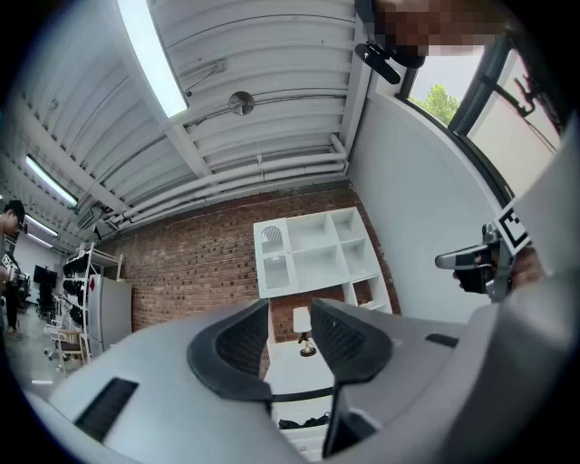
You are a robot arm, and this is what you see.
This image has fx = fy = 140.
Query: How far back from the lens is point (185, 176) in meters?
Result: 1.66 m, roughly.
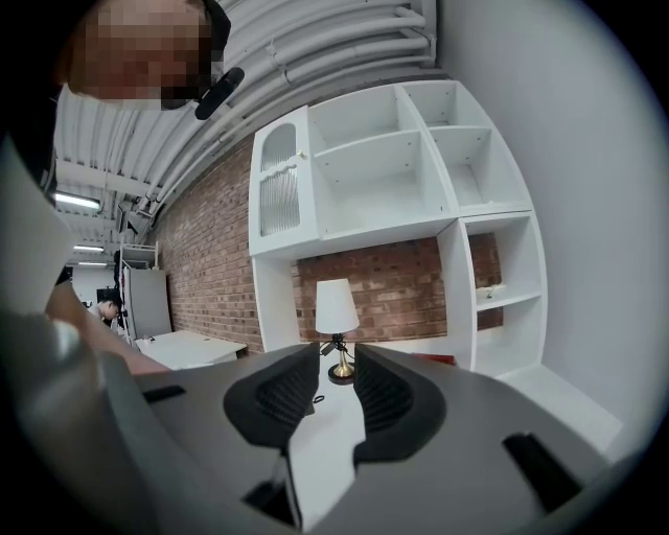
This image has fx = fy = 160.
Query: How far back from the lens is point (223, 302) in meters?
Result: 1.10 m, roughly.
